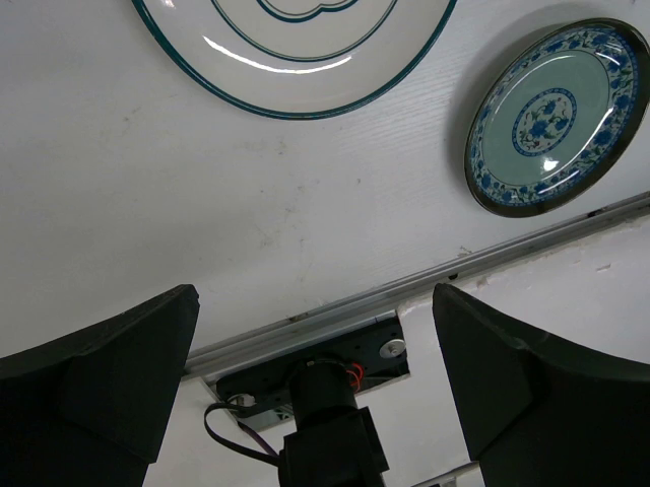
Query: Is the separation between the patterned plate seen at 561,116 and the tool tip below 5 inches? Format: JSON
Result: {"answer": false}
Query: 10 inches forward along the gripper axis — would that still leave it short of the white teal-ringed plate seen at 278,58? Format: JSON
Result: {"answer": false}
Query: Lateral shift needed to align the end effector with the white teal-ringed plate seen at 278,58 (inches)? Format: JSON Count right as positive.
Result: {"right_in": -0.9}
